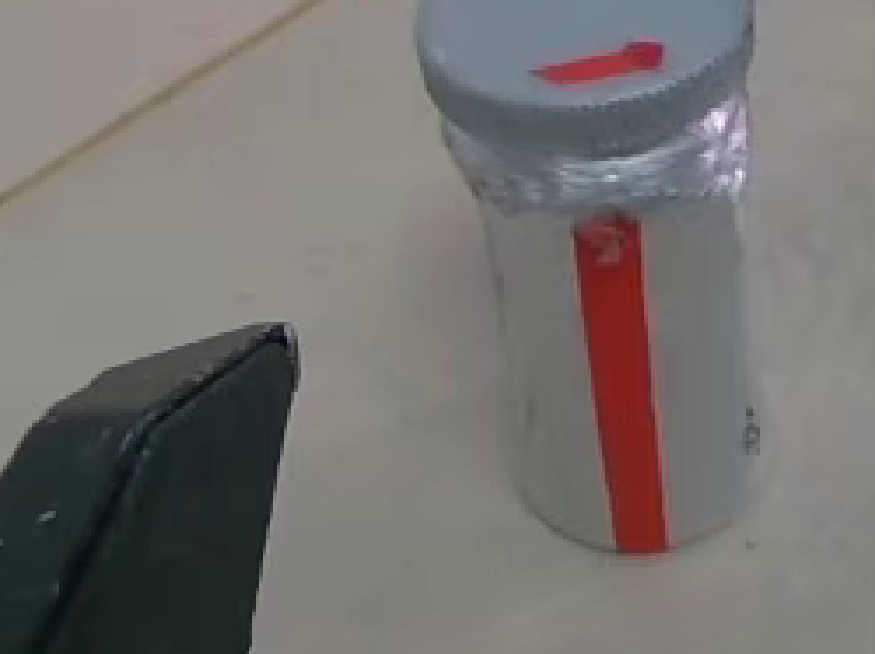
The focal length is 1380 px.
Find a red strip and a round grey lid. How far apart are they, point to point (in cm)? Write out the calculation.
Red strip: pixel (607, 243), depth ≈ 19.6 cm
Round grey lid: pixel (575, 33), depth ≈ 18.8 cm
Gap across the image ≈ 2.9 cm
Depth gap = 19.6 - 18.8 = 0.8 cm
Distance = √(gap across the image² + depth gap²) = √(2.9² + 0.8²) = 3.0 cm
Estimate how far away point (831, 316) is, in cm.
27.7
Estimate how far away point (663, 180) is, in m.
0.190
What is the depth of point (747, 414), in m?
0.234
